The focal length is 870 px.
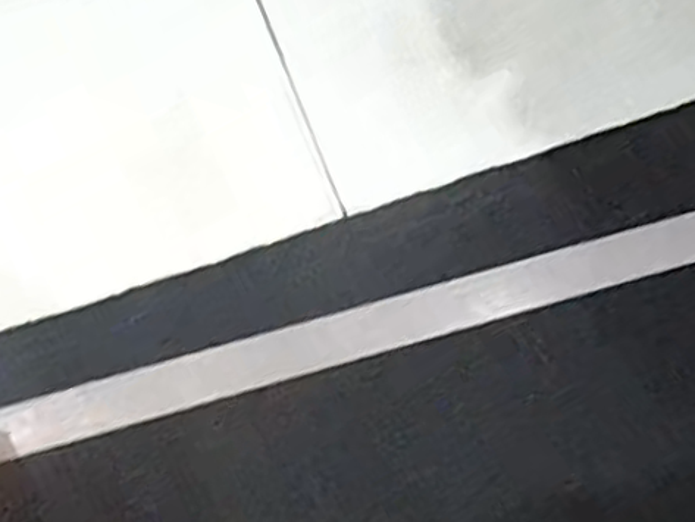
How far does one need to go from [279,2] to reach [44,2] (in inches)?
6.53

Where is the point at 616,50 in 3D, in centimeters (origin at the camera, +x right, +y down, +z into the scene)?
(17.8, -14.3, 60.9)

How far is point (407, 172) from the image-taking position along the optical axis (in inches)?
22.63

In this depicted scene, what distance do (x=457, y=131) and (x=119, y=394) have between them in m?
0.274

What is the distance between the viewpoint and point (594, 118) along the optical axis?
1.938 feet

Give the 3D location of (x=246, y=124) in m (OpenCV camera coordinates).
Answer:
(-0.068, -0.092, 0.573)

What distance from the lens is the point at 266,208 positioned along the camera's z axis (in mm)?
562

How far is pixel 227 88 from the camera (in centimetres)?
57.6

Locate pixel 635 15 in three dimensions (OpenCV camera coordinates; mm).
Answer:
(193, -169, 615)

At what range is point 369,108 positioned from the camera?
581 mm

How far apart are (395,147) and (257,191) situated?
9.5 cm

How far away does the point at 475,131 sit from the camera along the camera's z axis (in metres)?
0.585

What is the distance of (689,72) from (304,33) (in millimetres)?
253

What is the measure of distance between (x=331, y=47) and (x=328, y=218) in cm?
12.1

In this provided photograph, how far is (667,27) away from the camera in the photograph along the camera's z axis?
2.003 feet

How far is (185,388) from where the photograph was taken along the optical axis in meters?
0.520

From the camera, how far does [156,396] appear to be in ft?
1.696
